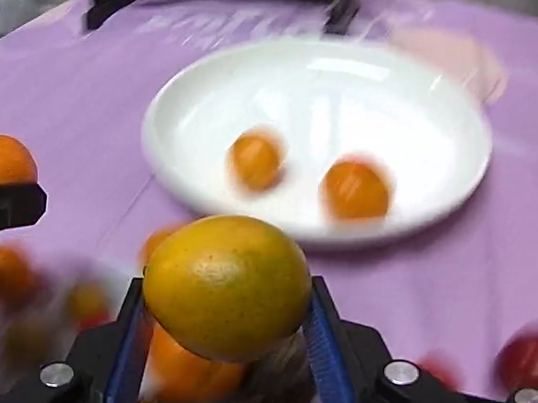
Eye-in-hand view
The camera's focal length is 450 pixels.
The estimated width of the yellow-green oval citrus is 41 mm.
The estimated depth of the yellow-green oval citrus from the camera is 100 mm.
